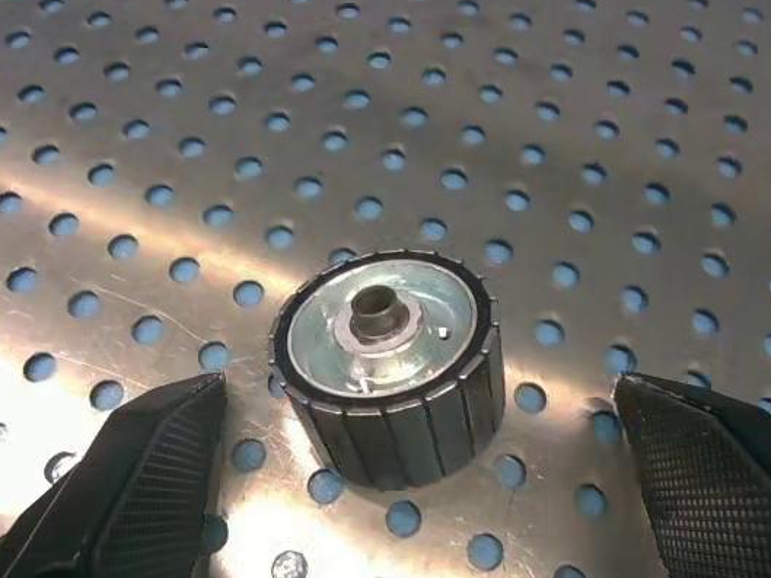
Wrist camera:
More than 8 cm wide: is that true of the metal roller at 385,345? no
